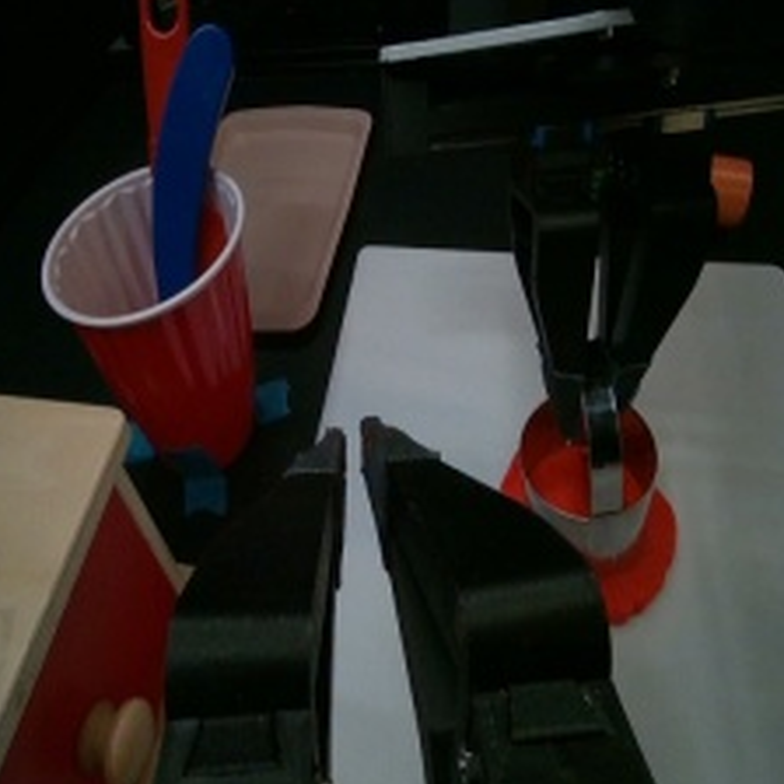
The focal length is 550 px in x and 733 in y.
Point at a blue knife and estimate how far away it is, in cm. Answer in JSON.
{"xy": [197, 138], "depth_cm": 26.4}
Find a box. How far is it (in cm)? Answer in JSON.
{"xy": [1, 575], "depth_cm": 16.5}
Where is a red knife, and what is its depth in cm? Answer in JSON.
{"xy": [155, 15], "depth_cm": 26.8}
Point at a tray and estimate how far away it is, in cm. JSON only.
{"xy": [309, 183], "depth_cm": 43.5}
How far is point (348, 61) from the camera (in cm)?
53.4
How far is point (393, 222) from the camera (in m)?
0.396
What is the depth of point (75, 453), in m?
0.186
